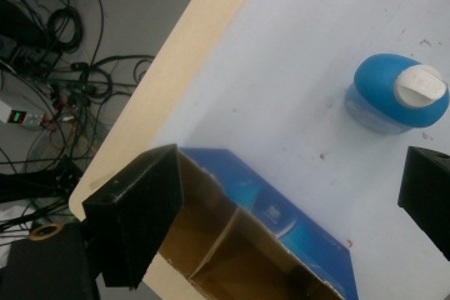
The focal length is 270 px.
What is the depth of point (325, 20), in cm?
40.2
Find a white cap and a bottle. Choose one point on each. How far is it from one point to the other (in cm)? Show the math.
White cap: pixel (420, 88), depth ≈ 19.8 cm
Bottle: pixel (396, 98), depth ≈ 21.6 cm
Difference across the image ≈ 1.0 cm
Depth difference = 21.6 − 19.8 = 1.8 cm
Straight-line distance = √(difference across the image² + depth difference²) = √(1.0² + 1.8²) = 2.1 cm
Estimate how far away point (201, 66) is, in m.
0.45
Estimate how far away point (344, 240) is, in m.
0.41
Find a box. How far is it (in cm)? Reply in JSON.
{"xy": [246, 246], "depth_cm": 41.3}
